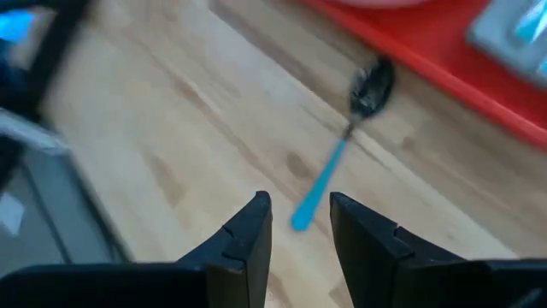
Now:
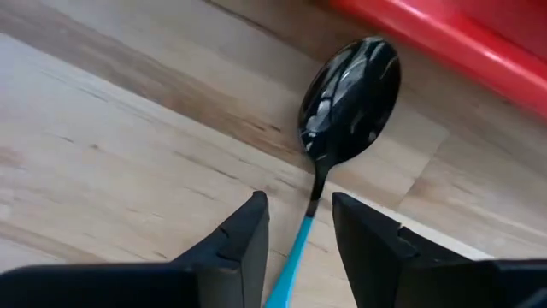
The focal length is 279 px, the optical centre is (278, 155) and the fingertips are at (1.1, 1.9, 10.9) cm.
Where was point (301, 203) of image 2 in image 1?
[340, 136]
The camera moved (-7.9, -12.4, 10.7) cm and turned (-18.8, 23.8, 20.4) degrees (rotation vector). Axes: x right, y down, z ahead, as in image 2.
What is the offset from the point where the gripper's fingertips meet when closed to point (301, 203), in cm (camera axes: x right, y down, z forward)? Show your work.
Match in image 1: (340, 136)
Lens distortion: small
With the camera's turn undone = (340, 136) rotated by (18.8, -23.8, -20.4) degrees = (195, 38)
Parallax in y = 38 - 203 = -165 px
Pixels from centre = 38 - 155 = -117 px
Depth = (focal length * move down - pixels from centre * move ahead) / parallax = (279 * (-12.4) - (-117) * 10.7) / (-165) = (-3459.6 - (-1251.9)) / (-165) = -2207.7 / (-165) = 13.4 cm
Right of the camera = (x - centre x) * depth / focal length = (301 - 278) * 13.4 / 279 = 1.1 cm
Down from the camera = (y - centre y) * depth / focal length = (203 - 155) * 13.4 / 279 = 2.3 cm
Offset = (right, down, depth) - fingertips = (1.1, 2.3, 13.4) - (1.1, 1.9, 10.9) = (0.0, 0.4, 2.5) cm
Between the fingers? no
